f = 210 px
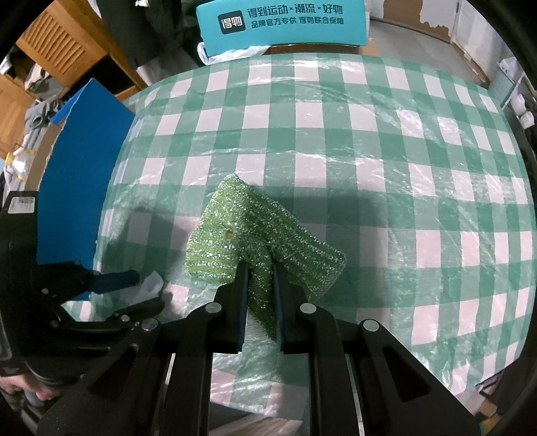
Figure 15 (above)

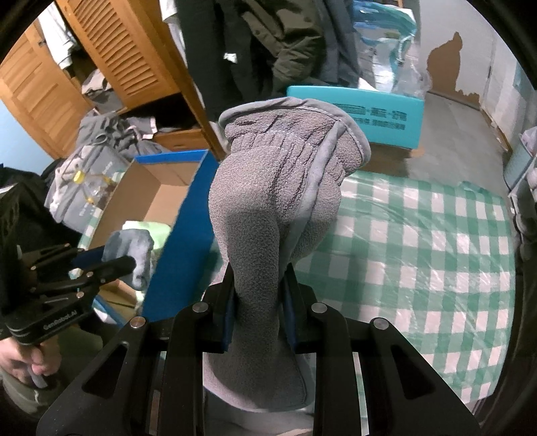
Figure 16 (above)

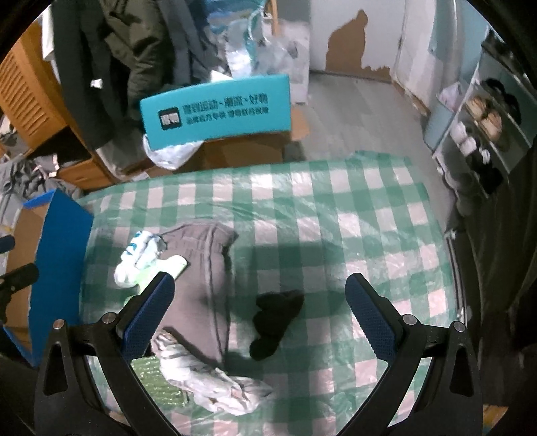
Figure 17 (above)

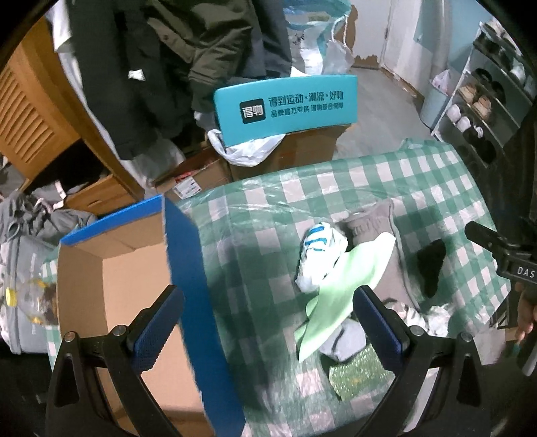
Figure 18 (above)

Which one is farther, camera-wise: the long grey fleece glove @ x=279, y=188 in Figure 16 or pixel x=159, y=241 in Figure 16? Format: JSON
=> {"answer": "pixel x=159, y=241 in Figure 16"}
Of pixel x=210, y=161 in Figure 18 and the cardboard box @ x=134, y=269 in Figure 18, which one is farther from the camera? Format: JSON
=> {"answer": "pixel x=210, y=161 in Figure 18"}
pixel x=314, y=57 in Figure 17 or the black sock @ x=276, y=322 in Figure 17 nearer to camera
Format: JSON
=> {"answer": "black sock @ x=276, y=322 in Figure 17"}
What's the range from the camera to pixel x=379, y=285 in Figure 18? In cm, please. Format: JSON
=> {"answer_cm": 23.1}
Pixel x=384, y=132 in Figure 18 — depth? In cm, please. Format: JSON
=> {"answer_cm": 88.1}
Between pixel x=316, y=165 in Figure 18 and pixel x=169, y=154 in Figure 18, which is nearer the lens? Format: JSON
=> {"answer": "pixel x=316, y=165 in Figure 18"}
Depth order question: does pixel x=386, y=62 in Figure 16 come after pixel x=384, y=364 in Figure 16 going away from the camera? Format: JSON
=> {"answer": true}
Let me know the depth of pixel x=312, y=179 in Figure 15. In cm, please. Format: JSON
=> {"answer_cm": 18.8}
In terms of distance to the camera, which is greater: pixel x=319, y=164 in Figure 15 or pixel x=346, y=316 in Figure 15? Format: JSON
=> {"answer": "pixel x=319, y=164 in Figure 15"}
